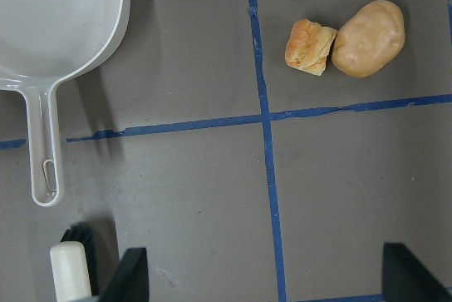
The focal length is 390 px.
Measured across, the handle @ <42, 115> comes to 1.3 inches.
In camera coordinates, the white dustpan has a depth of 18.6 inches.
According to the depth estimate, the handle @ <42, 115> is 16.2 inches from the camera.
